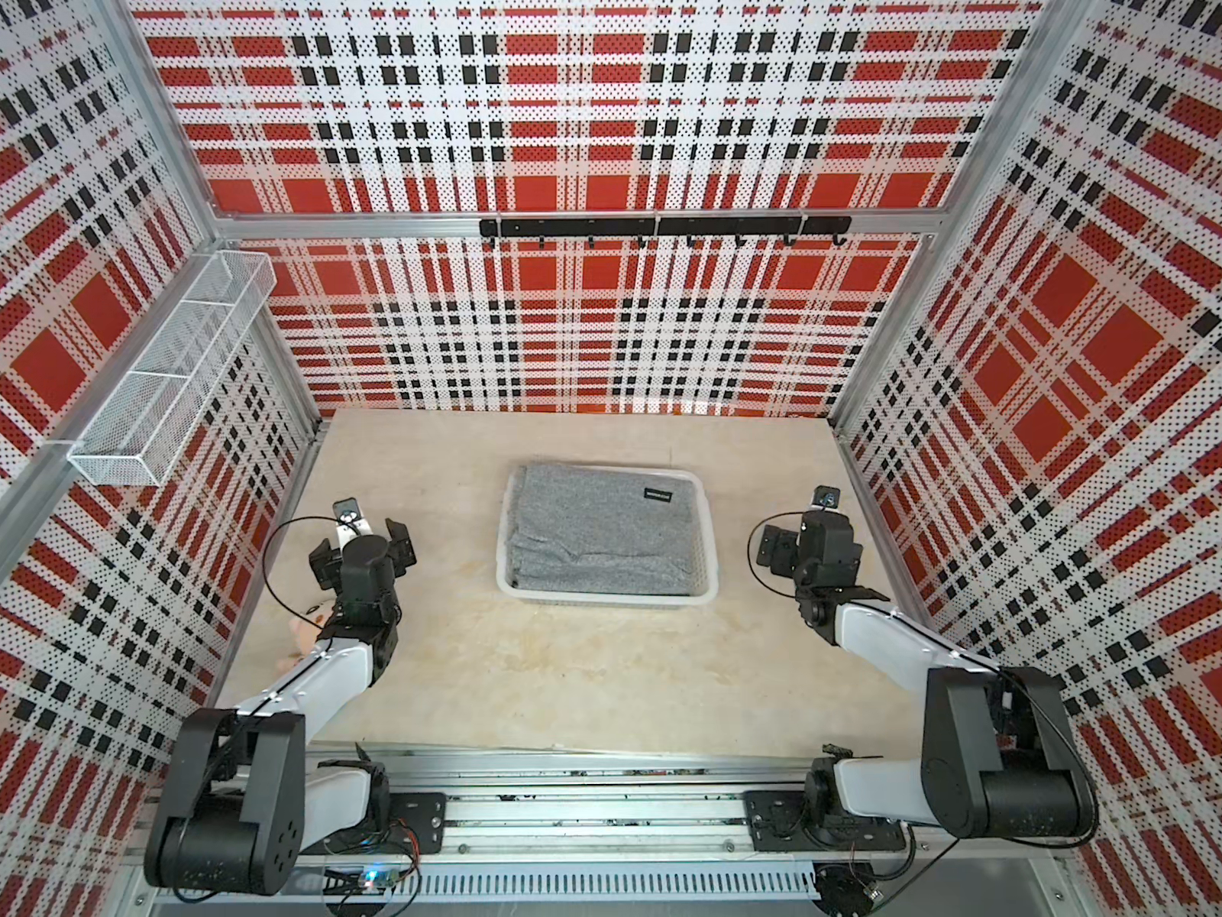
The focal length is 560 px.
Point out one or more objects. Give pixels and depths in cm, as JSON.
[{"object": "white wire mesh shelf", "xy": [139, 435], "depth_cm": 70.1}, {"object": "black hook rail", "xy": [540, 229], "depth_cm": 90.6}]
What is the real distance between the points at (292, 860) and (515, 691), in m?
0.457
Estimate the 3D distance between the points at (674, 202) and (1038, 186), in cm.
49.5
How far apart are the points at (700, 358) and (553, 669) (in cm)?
70.1
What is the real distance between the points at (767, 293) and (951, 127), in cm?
33.8
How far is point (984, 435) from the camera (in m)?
0.868
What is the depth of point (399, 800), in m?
0.761
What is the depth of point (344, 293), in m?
1.044
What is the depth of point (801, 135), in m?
0.835
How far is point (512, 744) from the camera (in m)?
0.820
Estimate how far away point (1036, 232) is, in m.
0.777
